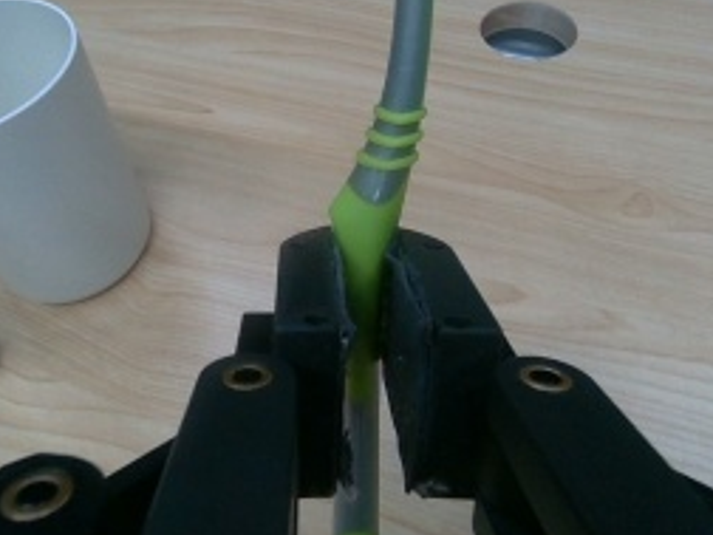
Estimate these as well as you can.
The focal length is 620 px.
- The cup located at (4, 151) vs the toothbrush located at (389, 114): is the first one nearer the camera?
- No.
